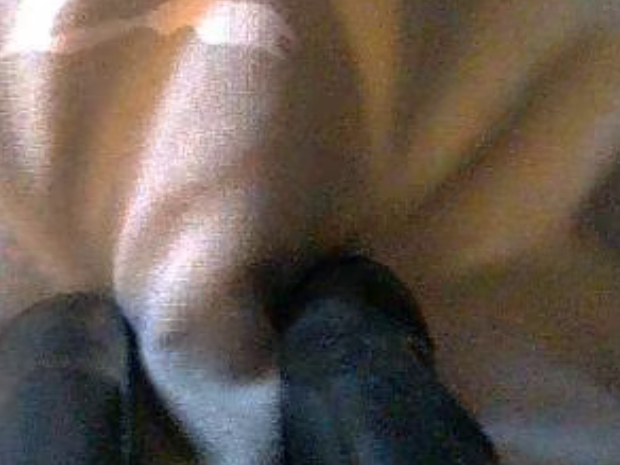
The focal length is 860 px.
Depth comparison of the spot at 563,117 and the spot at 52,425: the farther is the spot at 563,117.
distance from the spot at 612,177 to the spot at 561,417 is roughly 0.03 m
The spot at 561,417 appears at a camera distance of 0.11 m.
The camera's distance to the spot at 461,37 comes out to 0.09 m.
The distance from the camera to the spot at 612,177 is 0.11 m.
